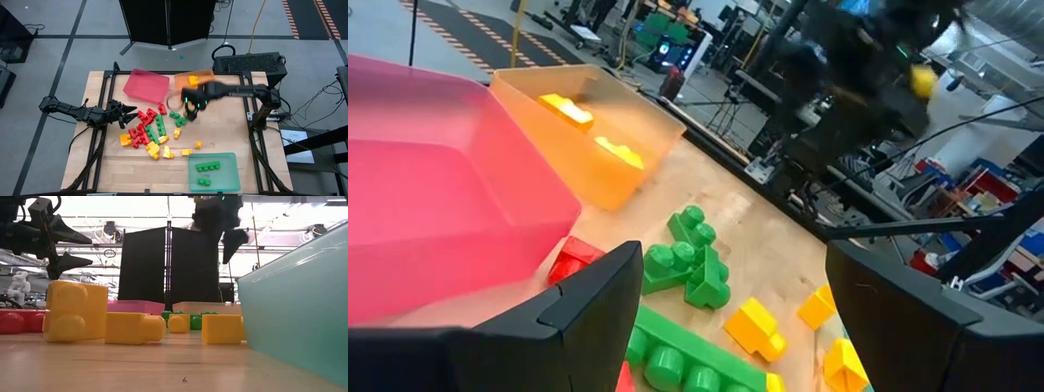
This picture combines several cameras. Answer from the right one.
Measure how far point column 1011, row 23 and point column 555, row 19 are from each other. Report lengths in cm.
457.3 centimeters
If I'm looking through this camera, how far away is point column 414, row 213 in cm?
26.3 centimeters
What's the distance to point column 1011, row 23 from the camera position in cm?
323.9 centimeters
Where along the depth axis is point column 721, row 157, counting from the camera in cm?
73.9 centimeters
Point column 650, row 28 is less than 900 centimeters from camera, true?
yes
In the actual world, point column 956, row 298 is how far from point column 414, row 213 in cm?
32.9 centimeters
